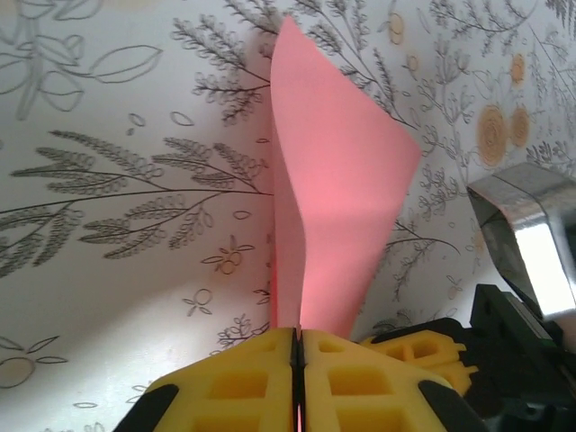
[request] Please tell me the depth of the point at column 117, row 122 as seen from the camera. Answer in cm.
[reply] 9.8 centimetres from the camera.
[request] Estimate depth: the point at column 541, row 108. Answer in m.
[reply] It's roughly 0.264 metres from the lens.
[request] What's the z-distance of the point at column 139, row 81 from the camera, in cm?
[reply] Around 10.1 centimetres.
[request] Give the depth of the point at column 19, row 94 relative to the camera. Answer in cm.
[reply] Maybe 8.5 centimetres.
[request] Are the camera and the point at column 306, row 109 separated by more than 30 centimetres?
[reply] No
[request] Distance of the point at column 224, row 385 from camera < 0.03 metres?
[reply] No
